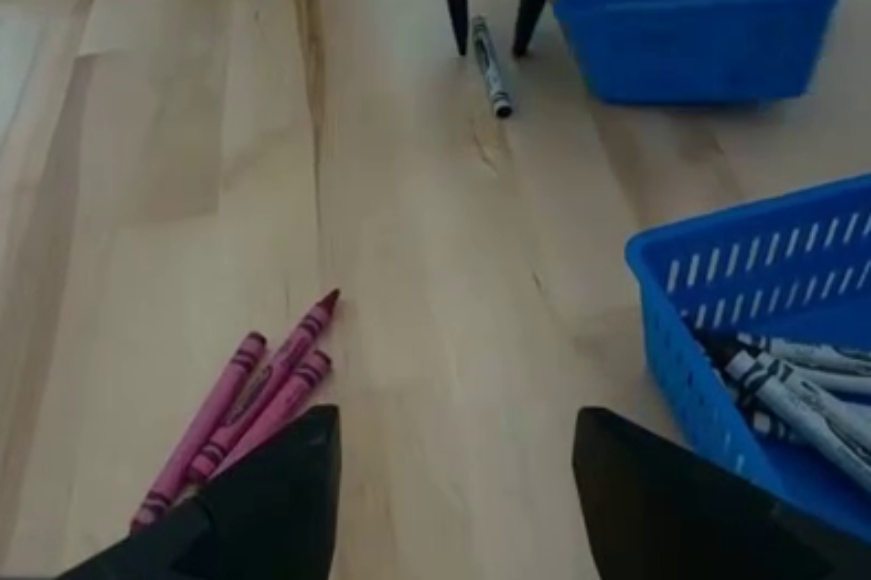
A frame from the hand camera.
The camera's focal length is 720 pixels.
From the camera's view, which way, right or left, would the gripper need to slide to meet the pink crayon seen at (245, 358)?
left
Rotate the picture 90 degrees clockwise. Does the pink crayon seen at (245, 358) end up above or below the grey crayon seen at (499, 100)?
above
